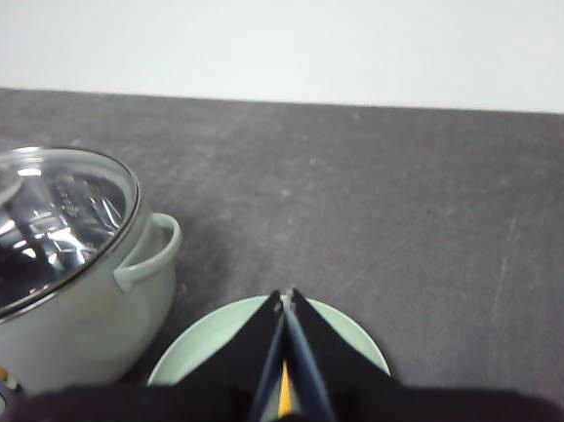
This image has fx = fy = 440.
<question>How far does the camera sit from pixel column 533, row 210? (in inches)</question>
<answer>About 20.4 inches.</answer>
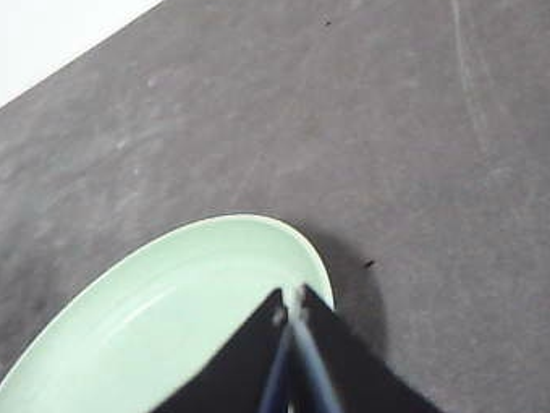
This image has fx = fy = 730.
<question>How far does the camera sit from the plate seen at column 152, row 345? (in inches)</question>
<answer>About 13.9 inches.</answer>
